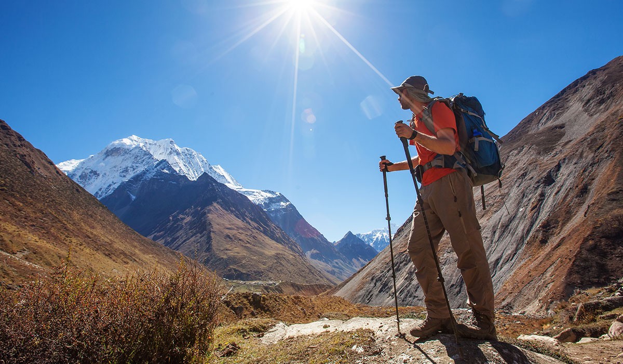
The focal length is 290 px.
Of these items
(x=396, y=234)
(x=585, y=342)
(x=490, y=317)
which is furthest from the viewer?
(x=396, y=234)

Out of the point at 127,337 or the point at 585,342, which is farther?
the point at 585,342

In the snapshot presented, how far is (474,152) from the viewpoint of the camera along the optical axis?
3459mm

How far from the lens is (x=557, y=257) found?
784 inches

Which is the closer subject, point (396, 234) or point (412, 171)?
point (412, 171)

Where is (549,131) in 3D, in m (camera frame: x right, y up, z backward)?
(36.18, 7.63, -44.59)

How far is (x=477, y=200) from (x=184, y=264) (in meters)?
39.2

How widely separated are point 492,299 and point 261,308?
1428 cm

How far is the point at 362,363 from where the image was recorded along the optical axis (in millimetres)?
3469

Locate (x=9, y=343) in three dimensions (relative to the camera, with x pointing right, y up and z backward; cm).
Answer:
(-315, -168, -306)

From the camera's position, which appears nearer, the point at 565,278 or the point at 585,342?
the point at 585,342

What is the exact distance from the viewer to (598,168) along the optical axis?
25844mm

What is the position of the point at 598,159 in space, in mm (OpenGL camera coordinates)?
(26421, 2080, -26969)

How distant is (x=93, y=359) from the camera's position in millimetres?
3328

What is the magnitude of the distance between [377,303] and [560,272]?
2373 centimetres

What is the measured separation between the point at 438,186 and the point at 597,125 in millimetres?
42776

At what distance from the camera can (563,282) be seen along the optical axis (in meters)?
16.7

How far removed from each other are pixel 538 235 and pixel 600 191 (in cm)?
545

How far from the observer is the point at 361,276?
55.0 metres

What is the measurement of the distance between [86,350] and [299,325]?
6.27 meters

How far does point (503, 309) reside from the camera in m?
19.4

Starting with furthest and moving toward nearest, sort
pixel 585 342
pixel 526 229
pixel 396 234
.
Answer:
pixel 396 234 > pixel 526 229 > pixel 585 342

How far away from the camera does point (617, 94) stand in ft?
127
